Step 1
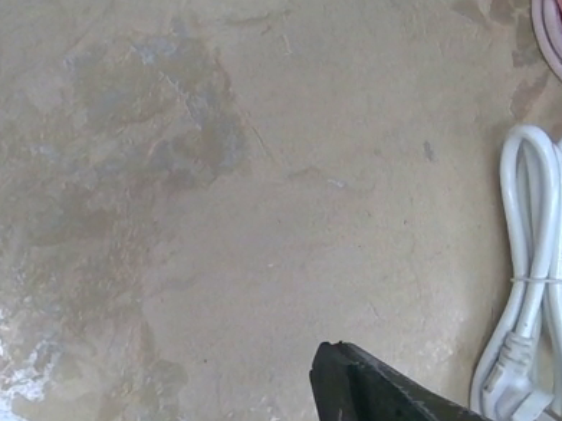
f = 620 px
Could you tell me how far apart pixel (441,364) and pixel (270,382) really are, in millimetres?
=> 93 millimetres
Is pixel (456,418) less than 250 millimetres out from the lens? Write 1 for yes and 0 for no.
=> 1
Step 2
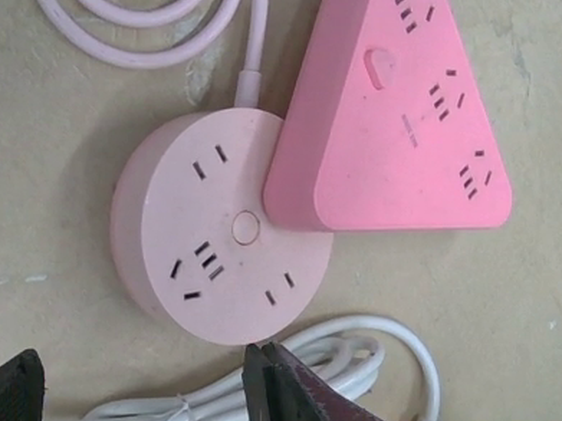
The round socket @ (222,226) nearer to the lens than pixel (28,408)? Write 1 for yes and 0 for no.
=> 0
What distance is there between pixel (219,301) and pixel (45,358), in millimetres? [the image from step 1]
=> 88 millimetres
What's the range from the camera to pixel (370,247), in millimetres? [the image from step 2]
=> 339 millimetres
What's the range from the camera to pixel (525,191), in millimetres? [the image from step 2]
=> 386 millimetres
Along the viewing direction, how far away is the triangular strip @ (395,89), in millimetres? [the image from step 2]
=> 269 millimetres
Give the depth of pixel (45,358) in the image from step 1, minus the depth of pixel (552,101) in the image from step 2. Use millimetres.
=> -110 millimetres
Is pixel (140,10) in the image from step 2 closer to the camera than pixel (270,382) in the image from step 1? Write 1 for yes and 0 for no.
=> 1
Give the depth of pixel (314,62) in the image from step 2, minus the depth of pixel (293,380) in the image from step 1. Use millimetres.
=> -43 millimetres
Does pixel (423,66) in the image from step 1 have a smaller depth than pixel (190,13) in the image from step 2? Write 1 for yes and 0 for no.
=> 0
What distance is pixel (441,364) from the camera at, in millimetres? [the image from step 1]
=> 335 millimetres
